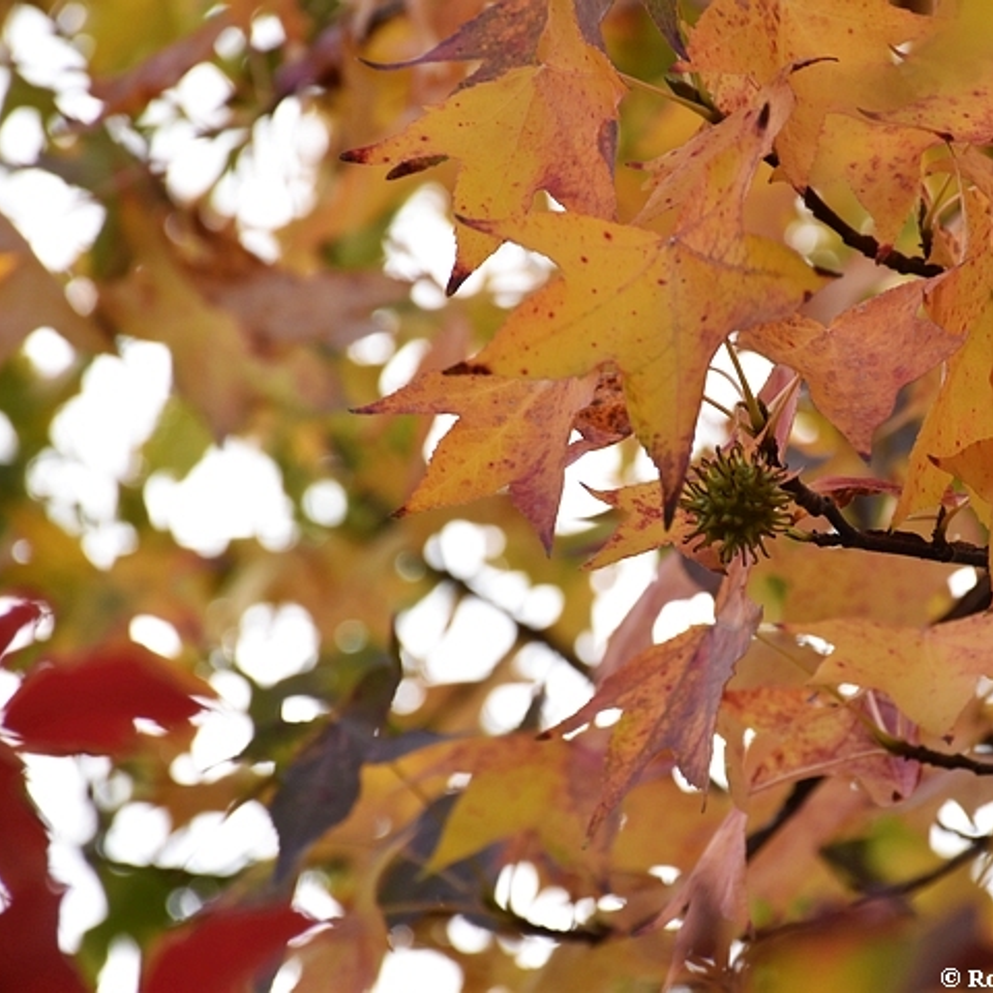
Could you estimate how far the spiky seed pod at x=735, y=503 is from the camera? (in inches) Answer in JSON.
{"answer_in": 24.6}
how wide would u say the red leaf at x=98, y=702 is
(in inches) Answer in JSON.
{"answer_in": 1.3}
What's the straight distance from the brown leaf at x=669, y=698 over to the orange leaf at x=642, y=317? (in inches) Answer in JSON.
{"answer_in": 5.7}
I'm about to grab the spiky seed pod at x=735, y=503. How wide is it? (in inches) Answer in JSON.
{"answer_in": 1.3}
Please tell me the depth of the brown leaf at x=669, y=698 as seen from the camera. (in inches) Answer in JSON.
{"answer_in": 25.8}
